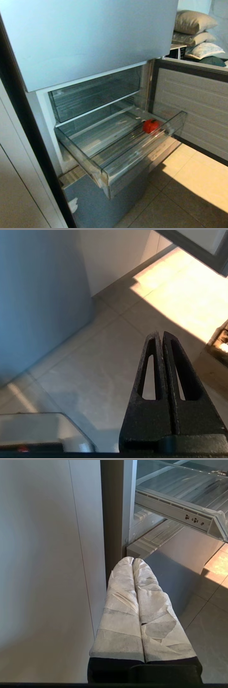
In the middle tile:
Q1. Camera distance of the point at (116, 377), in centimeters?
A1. The camera is 119.8 cm from the point at (116, 377).

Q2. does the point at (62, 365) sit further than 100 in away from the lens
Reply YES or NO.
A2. NO

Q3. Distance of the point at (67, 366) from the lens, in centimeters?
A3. Looks like 122.2 cm.

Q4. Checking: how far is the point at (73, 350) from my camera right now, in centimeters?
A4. 126.7 cm.

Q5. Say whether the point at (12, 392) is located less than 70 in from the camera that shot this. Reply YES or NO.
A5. YES

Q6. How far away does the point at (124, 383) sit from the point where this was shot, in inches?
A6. 46.5 in from the camera.

